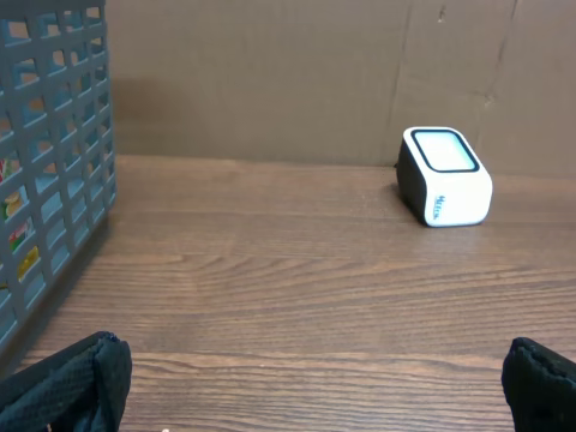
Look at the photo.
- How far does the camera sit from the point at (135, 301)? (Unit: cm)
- Maybe 34.2 cm.
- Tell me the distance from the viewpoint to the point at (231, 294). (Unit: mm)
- It's roughly 355 mm from the lens.
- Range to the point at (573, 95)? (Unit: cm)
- 56.4 cm or so.
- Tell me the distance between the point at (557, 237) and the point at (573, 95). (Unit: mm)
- Best guess: 255 mm.
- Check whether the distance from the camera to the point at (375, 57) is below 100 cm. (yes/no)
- Yes
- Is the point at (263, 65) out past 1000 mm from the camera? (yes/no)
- No
